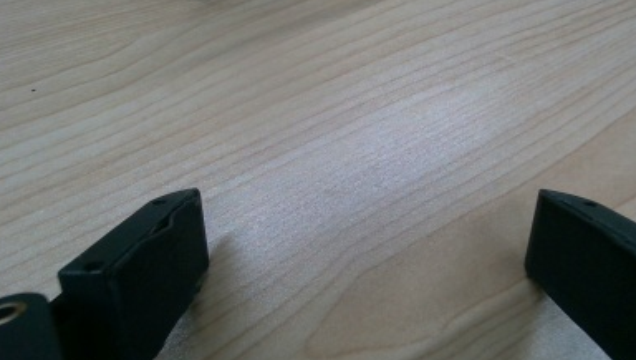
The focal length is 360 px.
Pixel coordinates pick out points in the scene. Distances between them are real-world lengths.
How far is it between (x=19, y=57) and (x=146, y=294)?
128 mm

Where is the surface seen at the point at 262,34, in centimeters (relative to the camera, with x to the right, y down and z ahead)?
(-2.2, -5.7, 14.2)

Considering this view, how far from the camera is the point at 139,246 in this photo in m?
0.064

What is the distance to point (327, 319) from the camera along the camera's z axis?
0.092 meters

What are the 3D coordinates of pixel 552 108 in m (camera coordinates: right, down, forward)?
(0.082, -0.025, 0.122)

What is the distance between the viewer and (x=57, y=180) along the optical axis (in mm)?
113

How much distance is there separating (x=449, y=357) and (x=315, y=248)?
44 mm

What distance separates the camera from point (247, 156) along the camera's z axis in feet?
0.379

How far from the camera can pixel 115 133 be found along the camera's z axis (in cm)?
12.1

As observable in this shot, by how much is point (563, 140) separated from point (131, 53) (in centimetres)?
15.8

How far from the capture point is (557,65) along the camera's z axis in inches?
5.16

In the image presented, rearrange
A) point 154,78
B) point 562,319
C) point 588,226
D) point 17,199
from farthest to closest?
point 154,78 > point 17,199 > point 562,319 > point 588,226

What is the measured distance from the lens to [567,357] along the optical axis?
0.086 metres

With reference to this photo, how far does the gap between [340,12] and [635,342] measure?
138mm

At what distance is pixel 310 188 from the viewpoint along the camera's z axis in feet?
0.360

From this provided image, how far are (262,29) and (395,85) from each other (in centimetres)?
5.8

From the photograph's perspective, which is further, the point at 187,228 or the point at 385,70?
the point at 385,70

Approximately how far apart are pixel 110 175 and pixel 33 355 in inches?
2.92

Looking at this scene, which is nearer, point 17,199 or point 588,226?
point 588,226

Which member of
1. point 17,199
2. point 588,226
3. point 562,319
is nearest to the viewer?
point 588,226

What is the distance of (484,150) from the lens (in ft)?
0.377

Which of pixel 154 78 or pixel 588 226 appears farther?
pixel 154 78

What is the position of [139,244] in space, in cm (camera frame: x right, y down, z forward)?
(-3.2, 1.2, 6.5)
